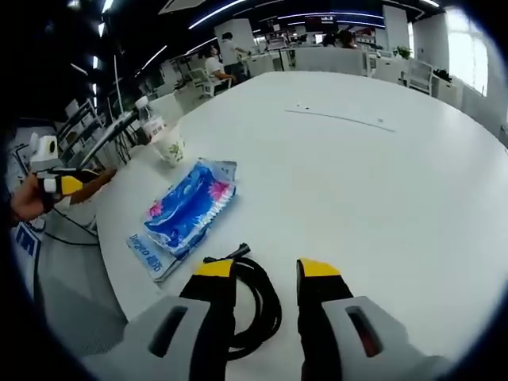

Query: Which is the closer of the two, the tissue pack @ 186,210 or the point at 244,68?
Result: the tissue pack @ 186,210
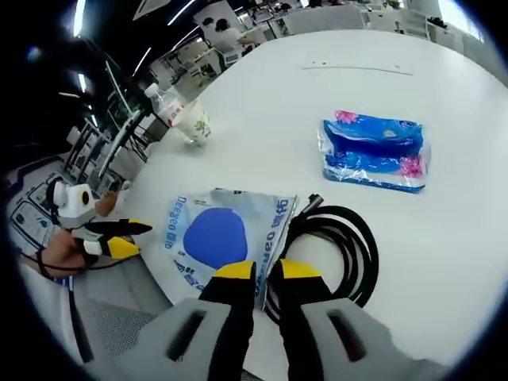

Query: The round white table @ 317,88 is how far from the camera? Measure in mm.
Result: roughly 282 mm
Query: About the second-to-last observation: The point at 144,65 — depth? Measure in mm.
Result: roughly 3250 mm
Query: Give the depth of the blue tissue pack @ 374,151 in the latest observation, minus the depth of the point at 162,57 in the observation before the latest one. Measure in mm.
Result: -3261 mm
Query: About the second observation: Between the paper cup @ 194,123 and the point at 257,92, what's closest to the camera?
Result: the paper cup @ 194,123
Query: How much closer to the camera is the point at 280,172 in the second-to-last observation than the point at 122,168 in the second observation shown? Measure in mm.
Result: 931 mm
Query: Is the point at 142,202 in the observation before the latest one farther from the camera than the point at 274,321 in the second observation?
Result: yes
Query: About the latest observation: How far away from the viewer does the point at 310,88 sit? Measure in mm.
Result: roughly 290 mm
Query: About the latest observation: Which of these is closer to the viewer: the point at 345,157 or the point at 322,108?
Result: the point at 345,157
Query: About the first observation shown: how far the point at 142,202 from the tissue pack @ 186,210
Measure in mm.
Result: roughly 171 mm
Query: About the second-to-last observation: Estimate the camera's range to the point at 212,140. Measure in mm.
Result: roughly 386 mm
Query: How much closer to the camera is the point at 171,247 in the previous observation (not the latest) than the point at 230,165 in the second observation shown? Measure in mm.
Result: 85 mm
